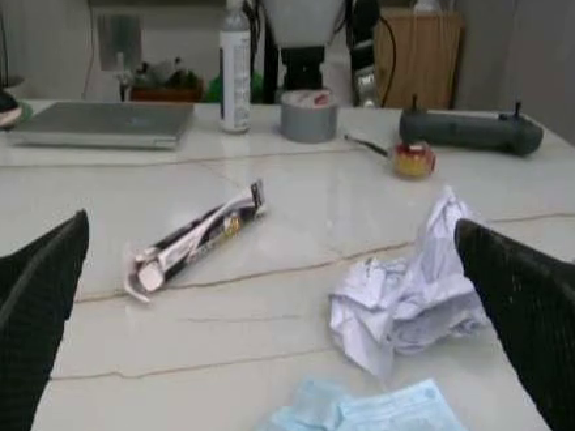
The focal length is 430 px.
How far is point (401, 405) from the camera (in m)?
0.304
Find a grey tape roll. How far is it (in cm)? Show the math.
Pixel: (310, 110)
Edges: (281, 116), (336, 116)
Span in the image = 336 - 281 = 55 px
True span: about 9.4 cm
Depth = focal length * true span / span in the image = 430 * 9.4 / 55 = 73.5 cm
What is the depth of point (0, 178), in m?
0.636
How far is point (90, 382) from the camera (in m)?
0.330
